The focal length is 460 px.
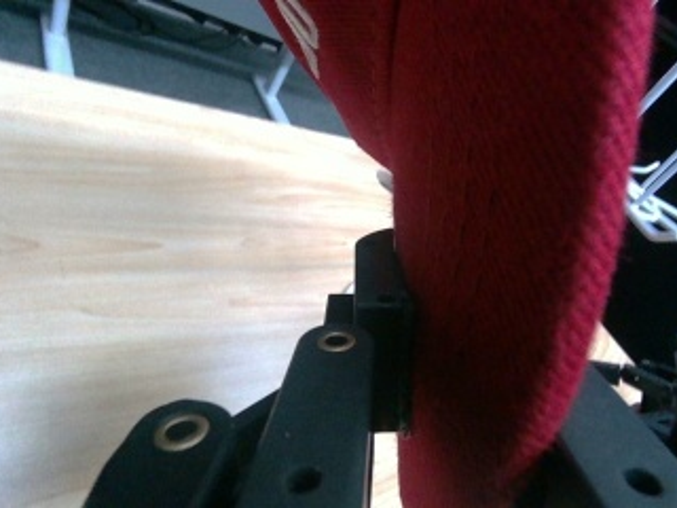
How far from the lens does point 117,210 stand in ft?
1.08

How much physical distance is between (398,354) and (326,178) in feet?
1.42

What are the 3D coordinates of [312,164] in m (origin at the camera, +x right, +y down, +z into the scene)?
(-0.028, -0.100, 0.512)

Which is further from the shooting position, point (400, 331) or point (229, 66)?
point (229, 66)

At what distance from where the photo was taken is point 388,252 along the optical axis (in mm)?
101

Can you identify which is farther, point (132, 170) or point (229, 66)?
point (229, 66)

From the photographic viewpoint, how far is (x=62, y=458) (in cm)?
21.7

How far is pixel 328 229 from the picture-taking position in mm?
442

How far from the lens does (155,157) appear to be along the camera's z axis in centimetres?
38.9

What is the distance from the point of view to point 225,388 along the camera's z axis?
280 mm

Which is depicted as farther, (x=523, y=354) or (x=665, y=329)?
(x=665, y=329)

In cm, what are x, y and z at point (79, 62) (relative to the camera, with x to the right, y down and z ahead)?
(-78.9, -58.5, 144.3)

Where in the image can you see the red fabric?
(510, 231)

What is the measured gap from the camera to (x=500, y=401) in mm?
62

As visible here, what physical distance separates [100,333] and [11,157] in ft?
0.48

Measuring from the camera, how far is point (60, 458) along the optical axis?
21.6 cm

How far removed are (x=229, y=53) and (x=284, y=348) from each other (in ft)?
6.44

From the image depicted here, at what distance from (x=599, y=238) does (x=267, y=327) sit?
11.56 inches
